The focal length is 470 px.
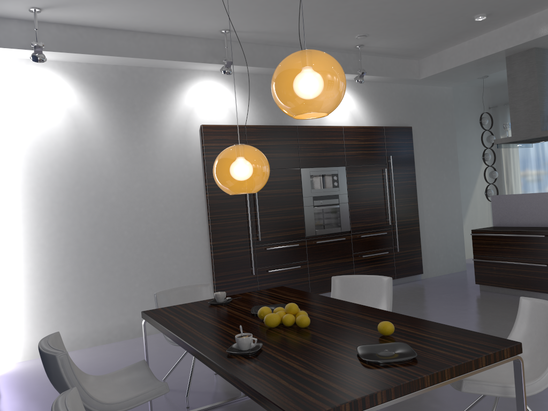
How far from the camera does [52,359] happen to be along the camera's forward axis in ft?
7.73

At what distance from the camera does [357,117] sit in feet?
23.7

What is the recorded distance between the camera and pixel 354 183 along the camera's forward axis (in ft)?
23.3

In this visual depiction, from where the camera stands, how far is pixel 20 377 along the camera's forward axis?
14.7 ft

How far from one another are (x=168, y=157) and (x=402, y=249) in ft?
13.0

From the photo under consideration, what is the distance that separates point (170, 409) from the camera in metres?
3.48

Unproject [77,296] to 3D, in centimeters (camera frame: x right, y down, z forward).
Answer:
(-217, 101, 526)

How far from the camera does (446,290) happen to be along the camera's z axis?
6.77m

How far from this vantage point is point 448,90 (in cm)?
822

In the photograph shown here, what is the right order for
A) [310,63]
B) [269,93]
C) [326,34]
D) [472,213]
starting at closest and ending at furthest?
[310,63] → [326,34] → [269,93] → [472,213]

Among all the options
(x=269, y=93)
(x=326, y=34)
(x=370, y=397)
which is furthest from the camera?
(x=269, y=93)

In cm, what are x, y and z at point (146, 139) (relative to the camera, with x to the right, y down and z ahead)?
(-152, -79, 568)

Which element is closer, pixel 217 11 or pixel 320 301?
pixel 320 301

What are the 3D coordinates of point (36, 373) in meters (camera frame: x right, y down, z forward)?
(-2.27, 1.61, 4.54)

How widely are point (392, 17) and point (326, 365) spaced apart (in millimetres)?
4770

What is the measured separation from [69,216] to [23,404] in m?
2.08

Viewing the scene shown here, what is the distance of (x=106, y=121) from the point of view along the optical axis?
17.9 ft

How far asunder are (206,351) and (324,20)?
4375mm

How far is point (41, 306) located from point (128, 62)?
2.88 m

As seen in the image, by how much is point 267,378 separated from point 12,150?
436 centimetres

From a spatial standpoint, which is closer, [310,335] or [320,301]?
[310,335]

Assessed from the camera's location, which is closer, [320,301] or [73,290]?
[320,301]

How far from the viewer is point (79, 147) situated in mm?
5315
